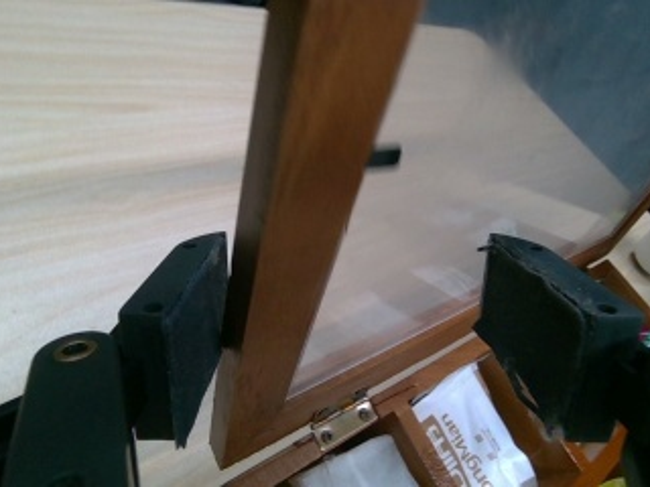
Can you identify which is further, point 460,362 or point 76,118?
point 76,118

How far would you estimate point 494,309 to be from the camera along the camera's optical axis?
93 mm

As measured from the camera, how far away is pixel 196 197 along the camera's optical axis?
237 millimetres

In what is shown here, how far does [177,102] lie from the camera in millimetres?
274

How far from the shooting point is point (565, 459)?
18.1 centimetres

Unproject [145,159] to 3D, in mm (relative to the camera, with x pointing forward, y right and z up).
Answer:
(238, -98, 46)

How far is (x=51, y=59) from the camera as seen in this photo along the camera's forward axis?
25.2 centimetres

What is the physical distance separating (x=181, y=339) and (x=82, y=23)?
0.293 meters

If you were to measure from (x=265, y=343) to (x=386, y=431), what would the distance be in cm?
9.3

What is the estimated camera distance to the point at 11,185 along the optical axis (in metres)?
0.199

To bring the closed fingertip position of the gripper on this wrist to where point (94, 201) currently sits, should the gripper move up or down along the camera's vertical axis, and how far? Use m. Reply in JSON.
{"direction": "up", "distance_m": 0.028}

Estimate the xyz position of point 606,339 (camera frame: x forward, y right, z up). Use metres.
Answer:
(0.068, 0.043, -0.015)

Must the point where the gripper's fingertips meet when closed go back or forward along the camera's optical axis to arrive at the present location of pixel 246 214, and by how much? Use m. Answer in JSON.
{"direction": "back", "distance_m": 0.046}

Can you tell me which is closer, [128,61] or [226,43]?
[128,61]

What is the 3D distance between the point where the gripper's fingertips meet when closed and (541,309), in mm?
46

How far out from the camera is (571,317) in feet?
0.232

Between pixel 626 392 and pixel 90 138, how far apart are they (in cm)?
24.9

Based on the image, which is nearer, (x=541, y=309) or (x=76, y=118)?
(x=541, y=309)

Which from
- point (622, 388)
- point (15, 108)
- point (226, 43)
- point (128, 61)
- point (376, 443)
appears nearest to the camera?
point (622, 388)

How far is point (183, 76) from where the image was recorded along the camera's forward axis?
29.1 cm

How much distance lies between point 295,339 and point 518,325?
0.144 ft

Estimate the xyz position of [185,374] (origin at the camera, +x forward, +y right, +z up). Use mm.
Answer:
(74, -24, -22)

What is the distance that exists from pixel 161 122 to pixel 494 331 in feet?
0.754

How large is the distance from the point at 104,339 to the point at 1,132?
20.3 cm

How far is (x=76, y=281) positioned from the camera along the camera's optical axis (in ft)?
0.612

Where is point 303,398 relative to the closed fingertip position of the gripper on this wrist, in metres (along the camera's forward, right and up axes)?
(0.020, -0.015, -0.040)

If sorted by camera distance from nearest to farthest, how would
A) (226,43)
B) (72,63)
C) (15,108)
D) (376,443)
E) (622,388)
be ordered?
1. (622,388)
2. (376,443)
3. (15,108)
4. (72,63)
5. (226,43)
